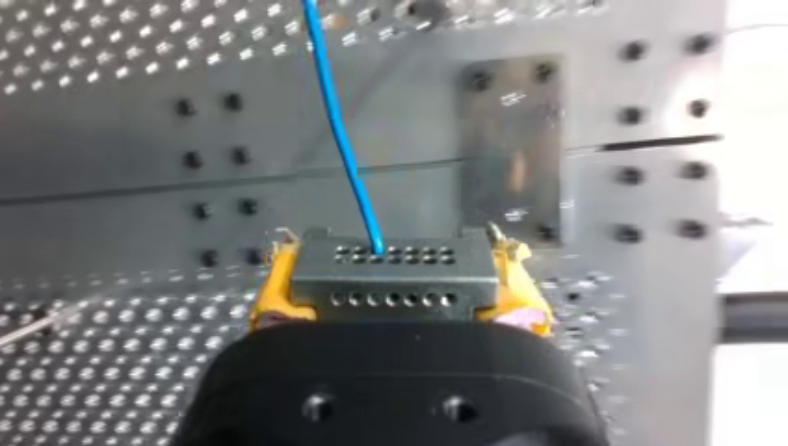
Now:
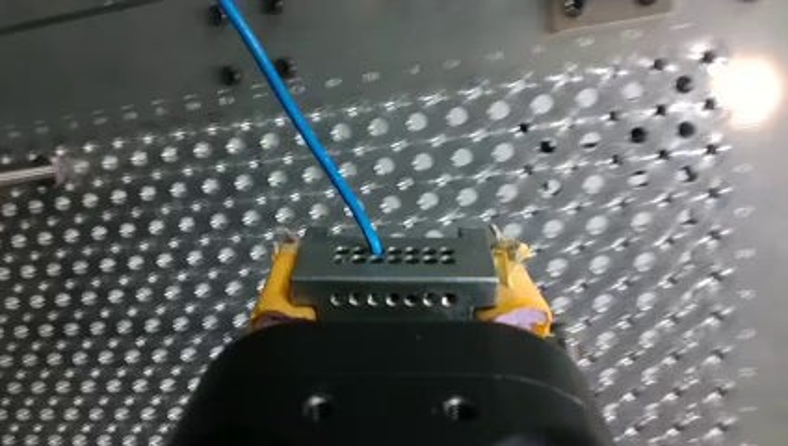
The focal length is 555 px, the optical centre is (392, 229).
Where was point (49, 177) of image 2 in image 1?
[46, 327]
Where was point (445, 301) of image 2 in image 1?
moved
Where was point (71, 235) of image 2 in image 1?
[62, 372]
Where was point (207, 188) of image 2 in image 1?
[182, 346]
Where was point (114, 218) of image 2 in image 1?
[101, 362]
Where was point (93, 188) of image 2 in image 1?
[85, 336]
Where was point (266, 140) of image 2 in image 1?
[237, 310]
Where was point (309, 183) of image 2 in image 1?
hidden
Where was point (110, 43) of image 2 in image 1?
[107, 222]
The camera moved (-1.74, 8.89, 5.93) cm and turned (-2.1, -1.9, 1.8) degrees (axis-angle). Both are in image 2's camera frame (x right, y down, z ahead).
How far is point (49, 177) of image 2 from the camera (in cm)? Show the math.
Match in image 1: (46, 327)
Lens distortion: small
Corrected for the turn = (46, 327) rotated by (2.1, 1.9, -1.8) degrees = (76, 315)
Parallax in y = 315 - 177 = 138 px
Pixels from centre = 315 - 229 = 86 px
Depth = (focal length * move down - pixels from centre * move ahead) / parallax = (555 * 8.89 - 86 * 5.93) / 138 = (4933.95 - 509.98) / 138 = 4423.97 / 138 = 32.1 cm
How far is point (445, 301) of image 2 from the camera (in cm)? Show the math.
Match in image 1: it moved, so can't triangulate
Depth: about 11.6 cm
